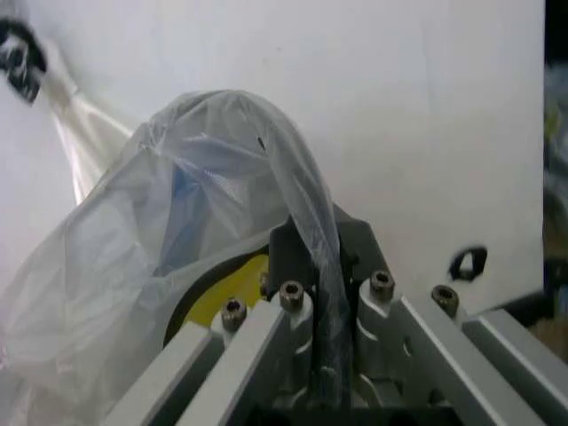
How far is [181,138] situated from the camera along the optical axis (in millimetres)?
150

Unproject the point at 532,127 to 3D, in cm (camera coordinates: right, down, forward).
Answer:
(31.5, -8.2, 35.4)

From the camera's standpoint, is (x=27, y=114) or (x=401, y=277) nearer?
(x=27, y=114)

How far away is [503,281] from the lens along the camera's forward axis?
0.455 meters

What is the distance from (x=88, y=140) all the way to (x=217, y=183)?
27.8cm

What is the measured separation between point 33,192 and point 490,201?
63.2cm

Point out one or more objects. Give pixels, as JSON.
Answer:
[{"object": "garbage bag", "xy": [177, 267]}]

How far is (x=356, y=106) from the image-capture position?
13.46 inches

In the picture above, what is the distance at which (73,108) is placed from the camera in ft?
1.092

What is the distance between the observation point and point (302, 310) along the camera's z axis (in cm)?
8.9

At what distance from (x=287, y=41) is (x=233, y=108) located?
0.209 metres

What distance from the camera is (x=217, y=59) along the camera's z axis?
320 millimetres

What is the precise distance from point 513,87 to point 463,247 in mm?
176

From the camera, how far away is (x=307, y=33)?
0.310m

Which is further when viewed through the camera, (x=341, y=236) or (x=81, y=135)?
(x=81, y=135)

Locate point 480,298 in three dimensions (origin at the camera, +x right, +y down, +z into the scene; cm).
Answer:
(33.1, 10.4, 46.9)

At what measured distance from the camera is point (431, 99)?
339mm

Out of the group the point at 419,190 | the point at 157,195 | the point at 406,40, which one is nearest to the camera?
the point at 157,195
